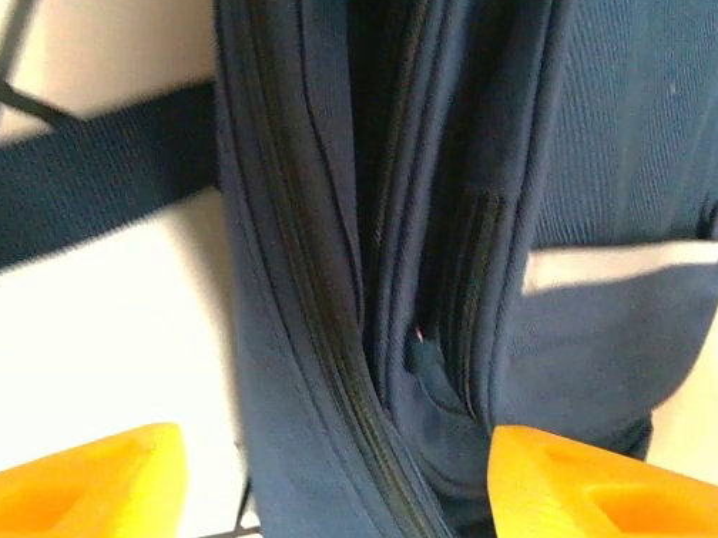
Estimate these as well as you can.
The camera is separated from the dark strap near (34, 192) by 10.8 cm.
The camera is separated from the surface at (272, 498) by 16.4 cm.
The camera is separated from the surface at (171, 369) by 14.4 cm.
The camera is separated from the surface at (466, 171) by 13.1 cm.
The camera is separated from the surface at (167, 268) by 13.7 cm.
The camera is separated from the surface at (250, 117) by 10.4 cm.
